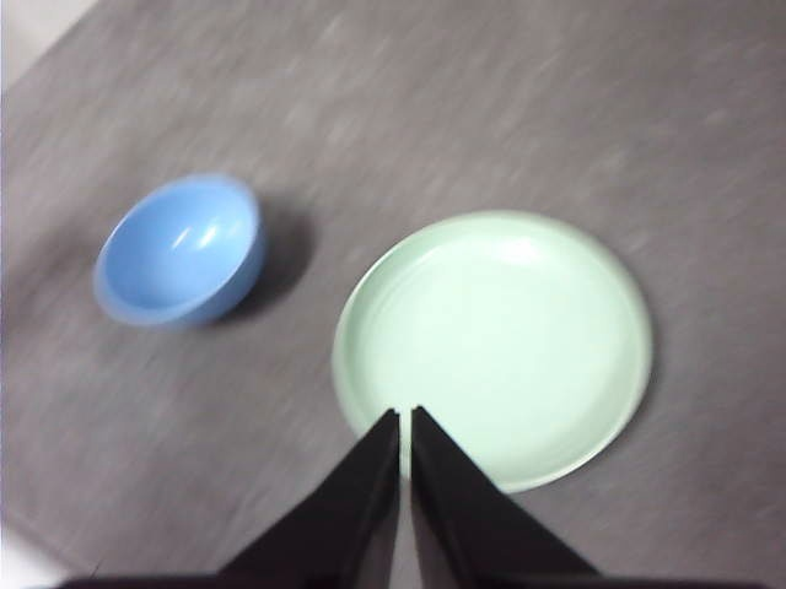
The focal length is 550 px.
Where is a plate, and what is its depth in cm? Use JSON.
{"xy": [500, 322], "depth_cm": 38.6}
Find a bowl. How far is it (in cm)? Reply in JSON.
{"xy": [181, 258], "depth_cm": 47.9}
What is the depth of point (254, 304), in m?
0.453
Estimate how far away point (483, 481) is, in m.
0.088
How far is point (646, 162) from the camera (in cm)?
43.0
